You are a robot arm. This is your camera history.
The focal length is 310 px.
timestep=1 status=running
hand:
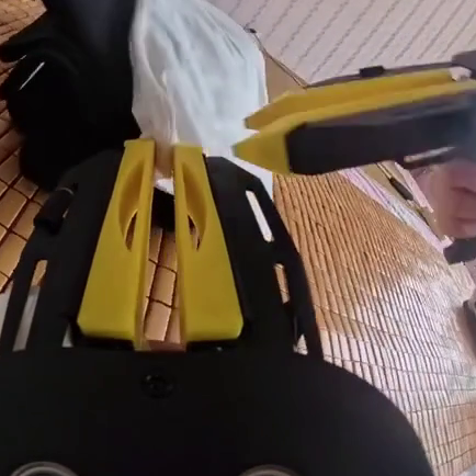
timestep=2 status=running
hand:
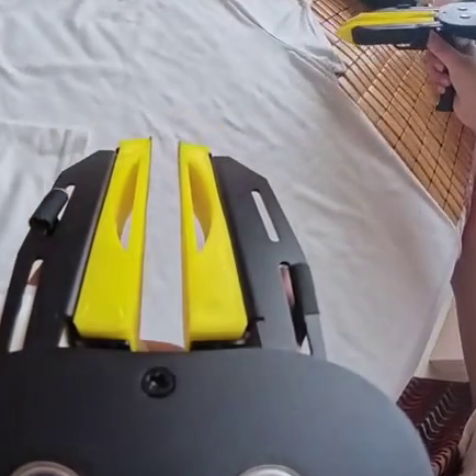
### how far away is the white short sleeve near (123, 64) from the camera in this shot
It's roughly 262 millimeters from the lens.

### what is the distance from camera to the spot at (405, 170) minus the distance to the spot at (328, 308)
My estimate is 88 millimeters.

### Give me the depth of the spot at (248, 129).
Its depth is about 307 millimeters.

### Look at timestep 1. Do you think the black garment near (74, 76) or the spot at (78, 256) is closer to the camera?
The spot at (78, 256) is nearer.

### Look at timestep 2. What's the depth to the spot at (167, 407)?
I'd say 52 millimeters.

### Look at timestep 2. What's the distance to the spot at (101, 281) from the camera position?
Somewhere near 71 millimeters.

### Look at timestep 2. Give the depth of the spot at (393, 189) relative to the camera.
Approximately 382 millimeters.

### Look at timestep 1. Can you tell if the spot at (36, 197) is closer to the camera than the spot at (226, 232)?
no

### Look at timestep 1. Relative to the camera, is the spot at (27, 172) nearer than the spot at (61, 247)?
no

